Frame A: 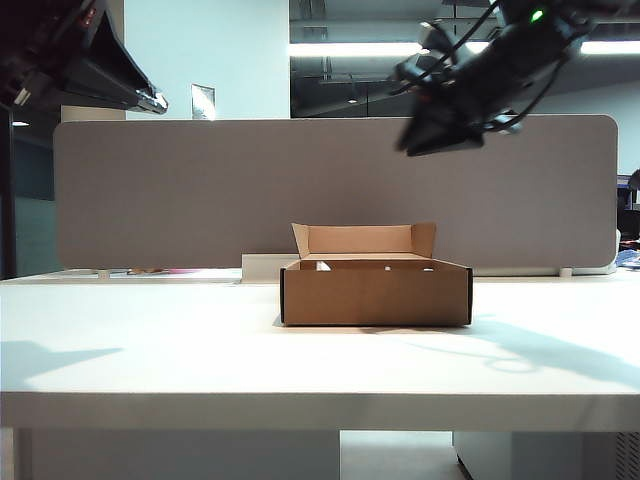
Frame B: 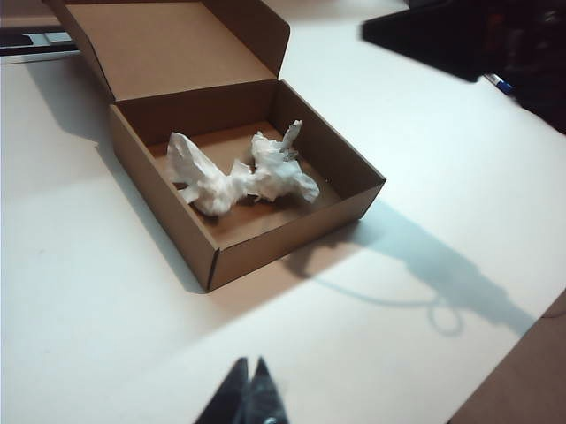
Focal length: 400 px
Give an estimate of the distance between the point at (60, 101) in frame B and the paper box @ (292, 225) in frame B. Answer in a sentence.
The estimated distance from the paper box @ (292, 225) in frame B to the point at (60, 101) in frame B is 29.7 centimeters.

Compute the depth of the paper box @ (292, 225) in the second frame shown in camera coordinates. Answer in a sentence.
The z-distance from the camera to the paper box @ (292, 225) in the second frame shown is 34.3 centimeters.

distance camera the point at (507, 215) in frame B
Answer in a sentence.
Along the camera's viewing axis, the point at (507, 215) in frame B is 53.9 centimeters out.

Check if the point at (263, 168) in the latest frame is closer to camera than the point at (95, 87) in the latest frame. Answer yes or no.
yes

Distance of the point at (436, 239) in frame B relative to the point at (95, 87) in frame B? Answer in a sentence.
The point at (436, 239) in frame B lies at a distance from the point at (95, 87) in frame B of about 43.2 centimeters.

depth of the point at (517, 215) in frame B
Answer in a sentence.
Along the camera's viewing axis, the point at (517, 215) in frame B is 54.8 centimeters out.

